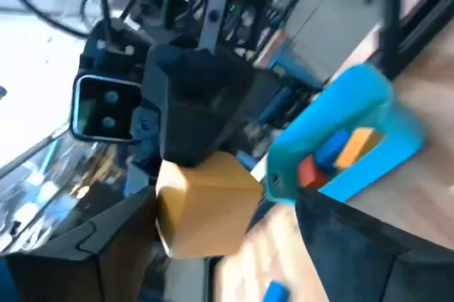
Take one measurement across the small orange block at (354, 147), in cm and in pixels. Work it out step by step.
Real size ≈ 6.6 cm
Edge pixels: (336, 166), (373, 129)
Size in the image = √((373 - 336)² + (166 - 129)²) = 52 px
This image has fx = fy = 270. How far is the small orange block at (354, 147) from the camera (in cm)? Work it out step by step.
Distance from the camera = focal length × real size / size in the image = 270 × 6.6 / 52 = 34.3 cm
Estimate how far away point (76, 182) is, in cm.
431.3
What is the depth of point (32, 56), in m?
3.380
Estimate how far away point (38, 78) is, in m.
3.631
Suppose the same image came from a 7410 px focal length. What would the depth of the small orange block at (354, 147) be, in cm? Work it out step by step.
Distance from the camera = focal length × real size / size in the image = 7410 × 6.6 / 52 = 940.5 cm
